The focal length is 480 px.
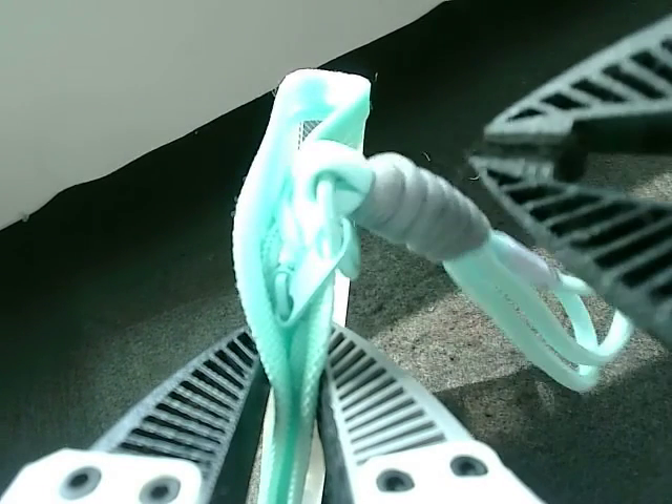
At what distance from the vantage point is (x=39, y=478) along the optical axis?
0.241ft

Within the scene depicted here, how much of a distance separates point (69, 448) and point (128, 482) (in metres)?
0.25

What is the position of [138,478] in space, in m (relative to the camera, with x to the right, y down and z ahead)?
(-0.029, 0.035, 0.073)

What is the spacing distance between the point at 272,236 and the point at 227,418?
40 mm

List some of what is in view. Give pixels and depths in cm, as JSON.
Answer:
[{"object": "mint pouch", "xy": [299, 253], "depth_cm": 10.9}]

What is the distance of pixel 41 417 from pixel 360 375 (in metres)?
0.26

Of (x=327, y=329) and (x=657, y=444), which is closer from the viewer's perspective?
(x=327, y=329)

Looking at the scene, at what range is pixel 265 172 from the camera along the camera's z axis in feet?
0.35

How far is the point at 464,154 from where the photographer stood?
305 mm

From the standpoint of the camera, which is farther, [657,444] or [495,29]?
[495,29]

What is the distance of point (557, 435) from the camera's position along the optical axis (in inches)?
9.55

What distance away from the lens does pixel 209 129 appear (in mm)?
342

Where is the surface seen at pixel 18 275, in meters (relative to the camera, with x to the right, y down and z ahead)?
(-0.206, 0.020, 0.322)

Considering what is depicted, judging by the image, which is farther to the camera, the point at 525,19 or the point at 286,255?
the point at 525,19

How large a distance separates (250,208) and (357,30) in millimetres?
295

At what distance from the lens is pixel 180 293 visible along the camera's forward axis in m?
0.30

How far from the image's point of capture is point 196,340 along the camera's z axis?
28.6cm

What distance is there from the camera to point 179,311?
0.29 m
